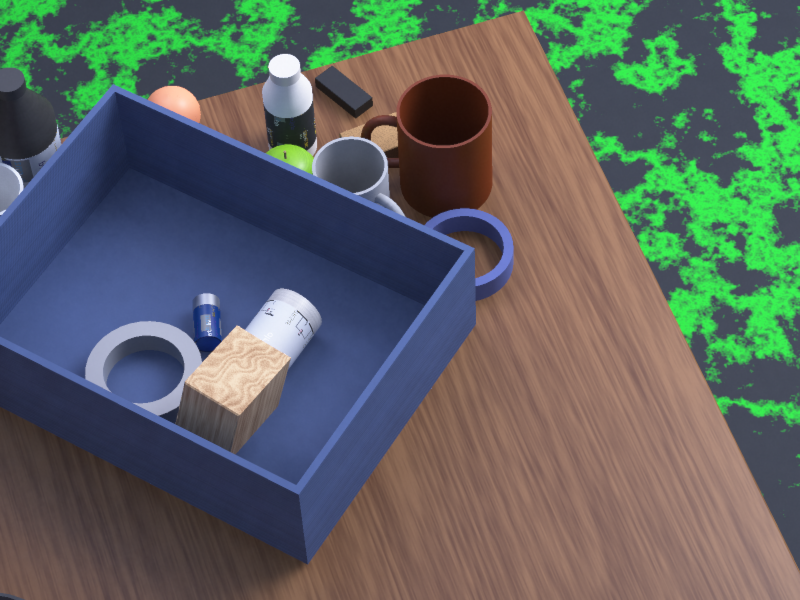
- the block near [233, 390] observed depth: 7.3ft
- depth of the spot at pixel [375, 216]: 7.7ft
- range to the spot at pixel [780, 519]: 10.0ft
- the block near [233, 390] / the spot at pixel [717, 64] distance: 4.6ft
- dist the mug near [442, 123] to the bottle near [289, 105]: 0.5ft
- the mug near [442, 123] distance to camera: 8.2ft
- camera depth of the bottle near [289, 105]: 8.1ft
